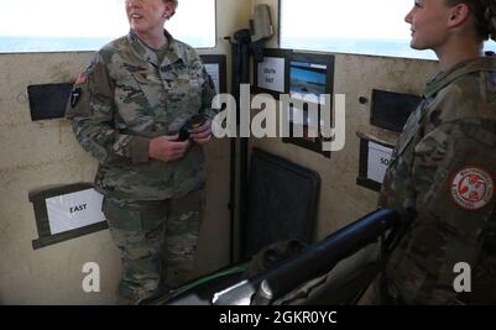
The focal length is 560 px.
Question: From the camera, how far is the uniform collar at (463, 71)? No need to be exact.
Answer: 1.4 m.

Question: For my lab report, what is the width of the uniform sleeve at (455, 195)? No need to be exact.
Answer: 0.2 m.

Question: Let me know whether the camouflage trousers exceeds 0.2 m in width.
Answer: Yes.

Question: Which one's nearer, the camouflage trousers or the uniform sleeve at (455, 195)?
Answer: The uniform sleeve.

